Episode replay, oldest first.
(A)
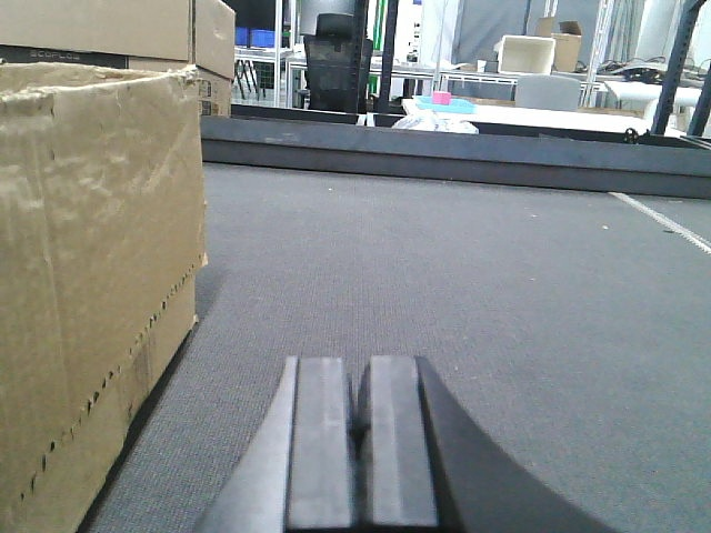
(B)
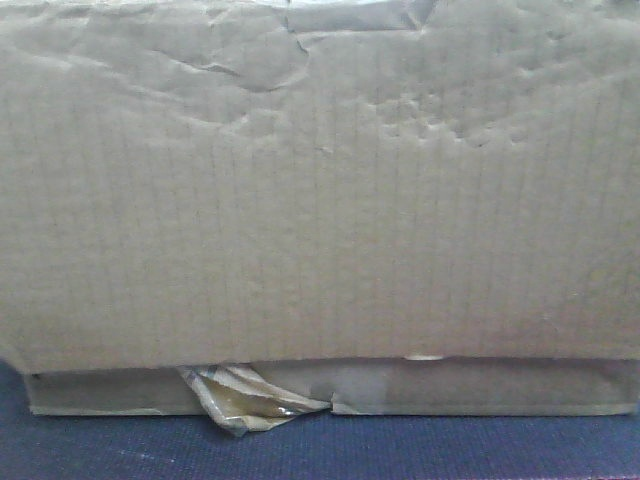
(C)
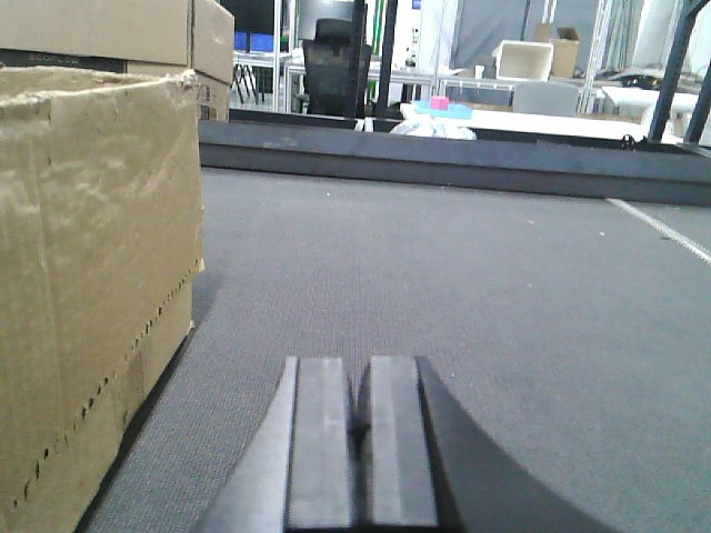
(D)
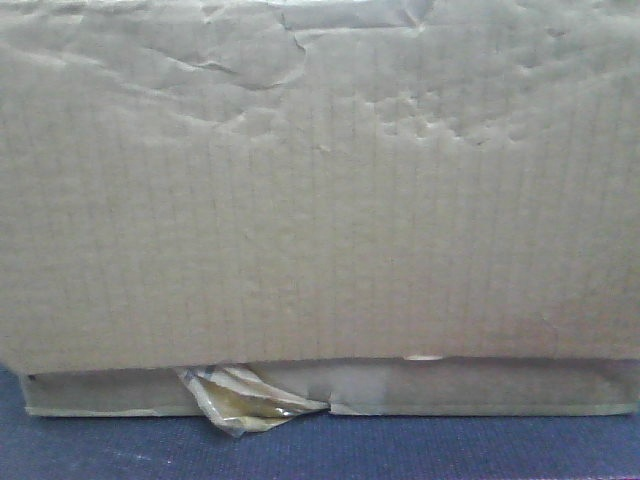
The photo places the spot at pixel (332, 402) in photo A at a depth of 10 centimeters.
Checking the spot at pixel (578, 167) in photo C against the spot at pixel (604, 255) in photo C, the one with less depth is the spot at pixel (604, 255) in photo C.
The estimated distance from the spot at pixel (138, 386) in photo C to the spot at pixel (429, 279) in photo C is 34 centimeters.
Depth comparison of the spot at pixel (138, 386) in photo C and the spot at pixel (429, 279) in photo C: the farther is the spot at pixel (429, 279) in photo C.
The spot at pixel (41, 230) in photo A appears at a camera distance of 21 centimeters.
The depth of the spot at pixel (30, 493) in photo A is 27 centimeters.
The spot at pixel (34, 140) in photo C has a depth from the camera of 19 centimeters.
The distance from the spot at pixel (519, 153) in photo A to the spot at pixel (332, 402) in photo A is 101 centimeters.
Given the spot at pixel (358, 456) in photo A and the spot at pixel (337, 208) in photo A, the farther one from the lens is the spot at pixel (337, 208) in photo A.
